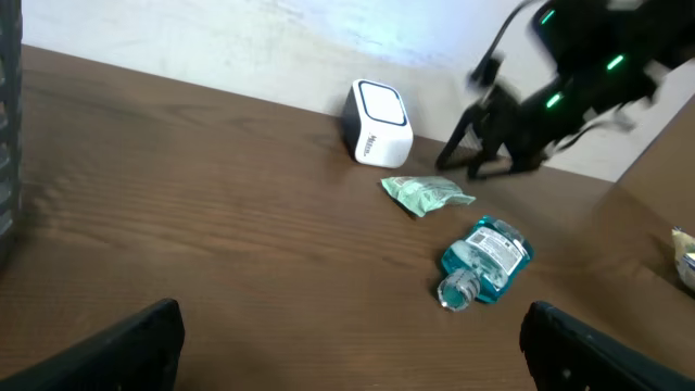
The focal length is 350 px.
breadth of the bottle at <483, 260> (cm):
6.8
the bottle at <483, 260> depth from viewpoint (cm):
36.4
